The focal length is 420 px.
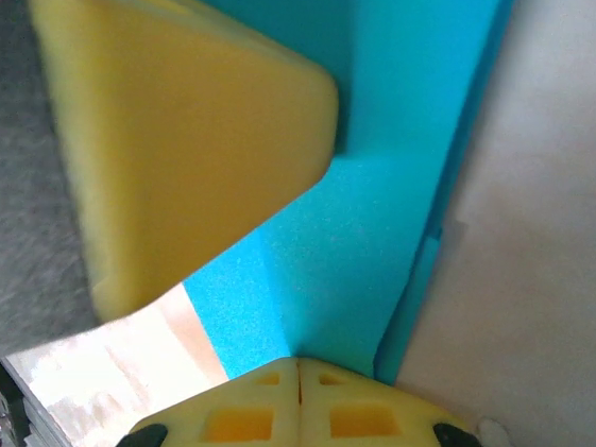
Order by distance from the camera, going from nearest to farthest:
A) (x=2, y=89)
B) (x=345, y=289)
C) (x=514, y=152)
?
1. (x=2, y=89)
2. (x=514, y=152)
3. (x=345, y=289)

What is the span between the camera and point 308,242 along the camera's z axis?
0.255ft

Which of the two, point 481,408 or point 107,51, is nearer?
point 107,51

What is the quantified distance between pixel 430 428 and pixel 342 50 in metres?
0.058

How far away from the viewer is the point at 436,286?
0.219 feet

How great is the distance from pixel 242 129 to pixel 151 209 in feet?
0.044

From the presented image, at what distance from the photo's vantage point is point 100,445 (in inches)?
8.39

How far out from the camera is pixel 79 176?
0.037 metres

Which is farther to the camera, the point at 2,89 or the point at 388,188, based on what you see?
the point at 388,188

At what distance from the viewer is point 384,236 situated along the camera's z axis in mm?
68

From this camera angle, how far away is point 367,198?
6.7cm

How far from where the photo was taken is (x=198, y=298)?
0.106 m

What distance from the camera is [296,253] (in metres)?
0.080

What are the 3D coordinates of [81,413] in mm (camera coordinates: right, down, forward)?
(-114, 100, 218)

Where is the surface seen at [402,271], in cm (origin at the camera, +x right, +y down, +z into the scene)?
(1.7, 0.8, 6.8)

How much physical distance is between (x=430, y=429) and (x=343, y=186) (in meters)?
0.040

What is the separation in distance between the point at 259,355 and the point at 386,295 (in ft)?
0.133

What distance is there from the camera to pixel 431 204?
0.062 metres

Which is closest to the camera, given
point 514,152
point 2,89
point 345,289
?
point 2,89

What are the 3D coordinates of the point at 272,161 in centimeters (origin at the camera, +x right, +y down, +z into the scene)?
(-0.3, -0.8, 5.3)

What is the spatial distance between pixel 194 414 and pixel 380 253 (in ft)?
0.131

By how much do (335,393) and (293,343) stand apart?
0.018 metres
